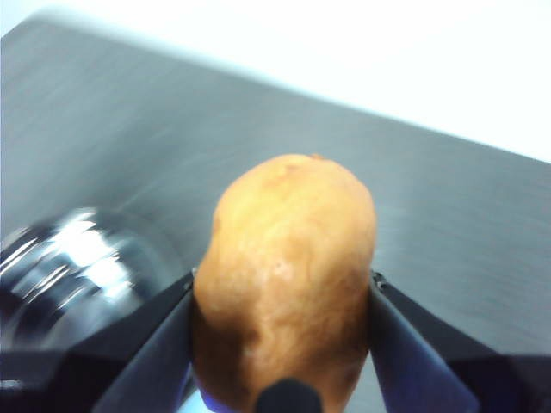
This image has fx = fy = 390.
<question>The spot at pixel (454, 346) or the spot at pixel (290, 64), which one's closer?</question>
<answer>The spot at pixel (454, 346)</answer>
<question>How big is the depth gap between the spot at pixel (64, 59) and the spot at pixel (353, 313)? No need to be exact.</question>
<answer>661 mm</answer>
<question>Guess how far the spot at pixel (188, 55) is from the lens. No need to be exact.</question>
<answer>781 mm</answer>
